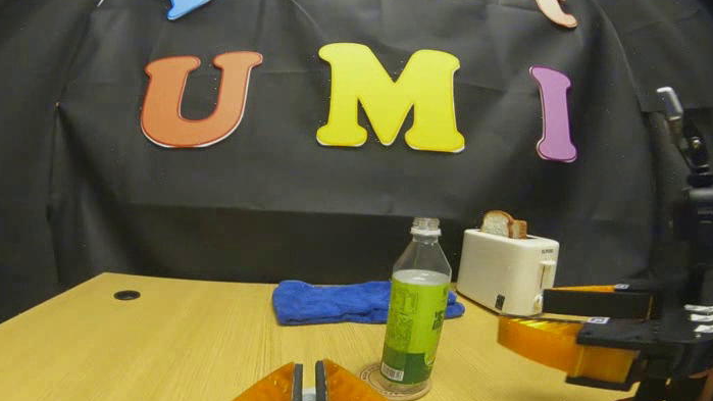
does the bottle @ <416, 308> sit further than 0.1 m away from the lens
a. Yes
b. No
a.

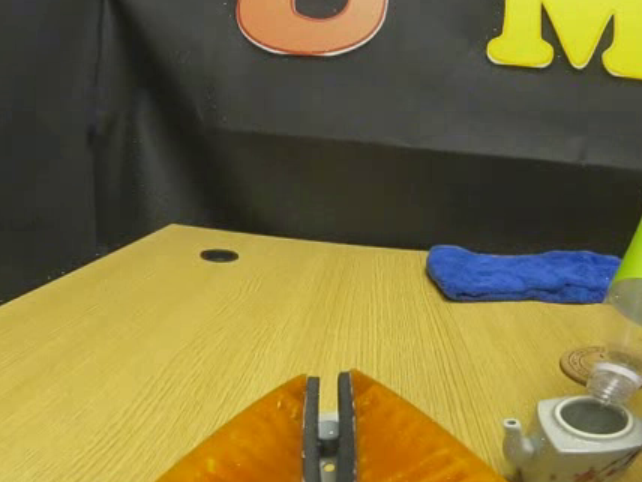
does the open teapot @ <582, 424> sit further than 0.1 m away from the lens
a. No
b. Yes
b.

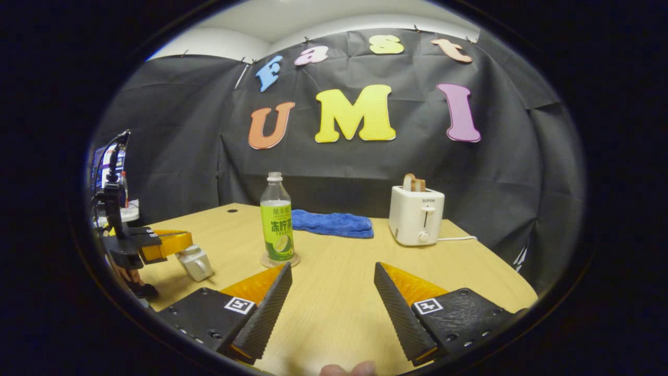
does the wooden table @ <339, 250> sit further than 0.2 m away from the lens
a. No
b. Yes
b.

